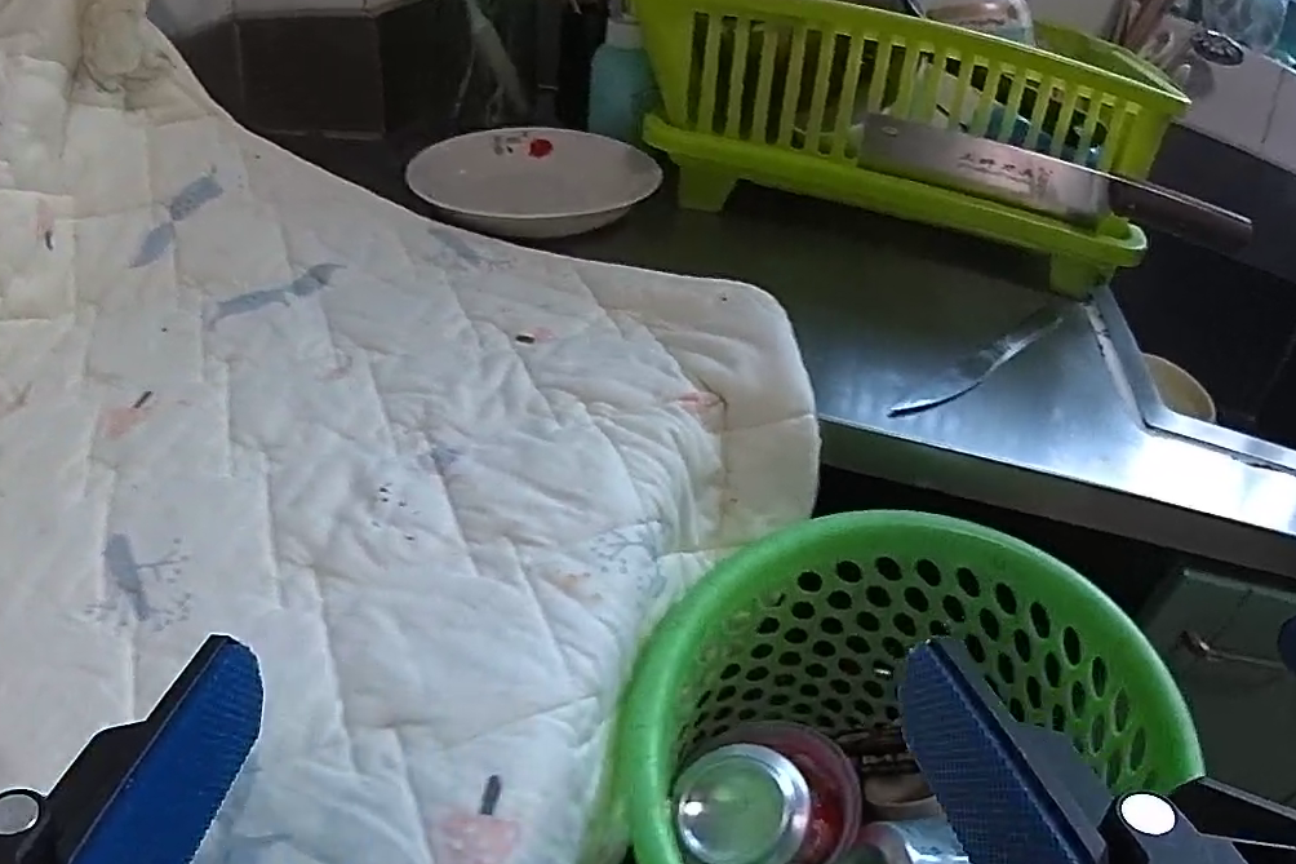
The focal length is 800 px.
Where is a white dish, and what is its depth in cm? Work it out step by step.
Location: (513, 182)
Opposite edges: (407, 183), (661, 183)
Size in pixels = 661 - 407 = 254 px
Physical size ≈ 18.2 cm
Distance from the camera = focal length × physical size / size in pixels = 800 × 18.2 / 254 = 57.3 cm
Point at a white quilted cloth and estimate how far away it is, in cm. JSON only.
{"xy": [75, 386], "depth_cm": 37.6}
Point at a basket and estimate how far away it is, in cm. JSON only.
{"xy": [800, 625], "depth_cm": 39.5}
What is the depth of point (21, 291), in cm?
39.6
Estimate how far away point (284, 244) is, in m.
0.476
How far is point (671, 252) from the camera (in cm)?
53.0
